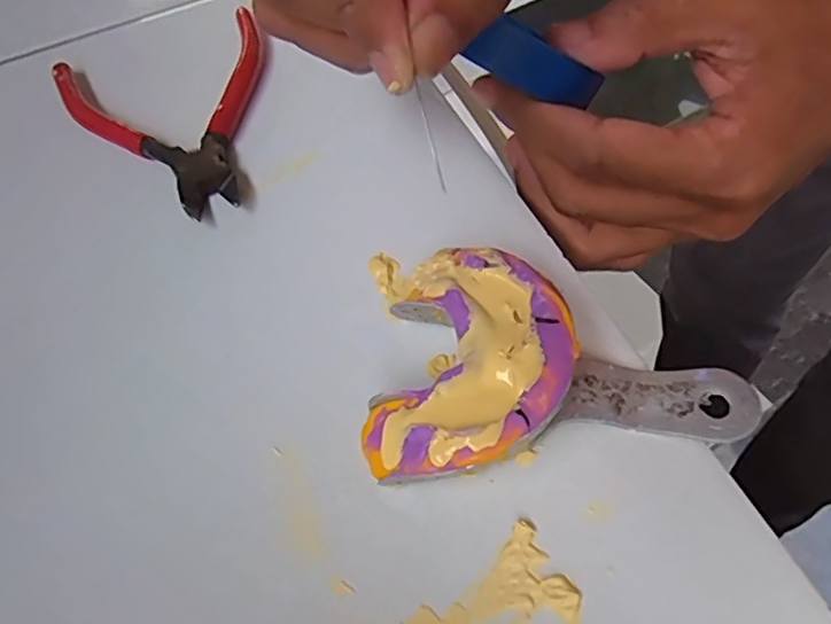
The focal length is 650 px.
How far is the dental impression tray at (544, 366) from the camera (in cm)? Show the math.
Opposite edges: (360, 447), (759, 396)
True span across the line of sight ~ 10.9 cm
Apparent span = sqrt((759 - 360)**2 + (447 - 396)**2) = 402 px
Distance = focal length * true span / apparent span = 650 * 10.9 / 402 = 17.6 cm
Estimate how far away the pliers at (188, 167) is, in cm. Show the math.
Opposite edges: (62, 101), (265, 39)
True span across the line of sight ~ 8.6 cm
Apparent span = sqrt((265 - 62)**2 + (101 - 39)**2) = 212 px
Distance = focal length * true span / apparent span = 650 * 8.6 / 212 = 26.4 cm
